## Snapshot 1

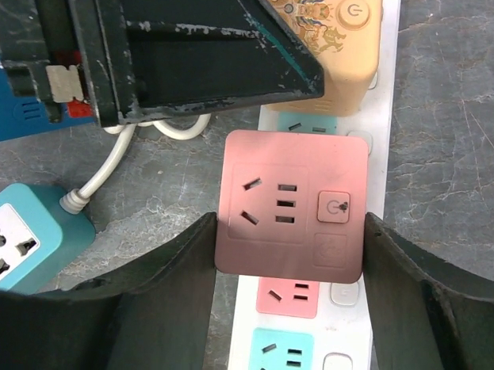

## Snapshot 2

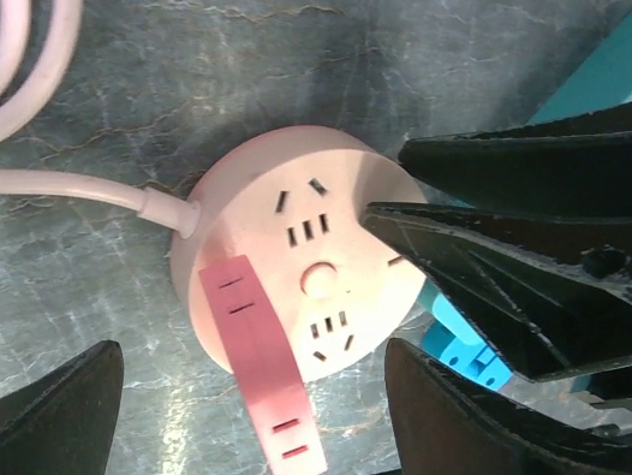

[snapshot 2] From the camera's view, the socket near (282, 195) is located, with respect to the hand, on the right.
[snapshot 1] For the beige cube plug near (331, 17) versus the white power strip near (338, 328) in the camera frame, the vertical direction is up.
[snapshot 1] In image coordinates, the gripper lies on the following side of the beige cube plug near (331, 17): left.
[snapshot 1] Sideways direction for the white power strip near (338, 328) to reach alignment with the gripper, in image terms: left.
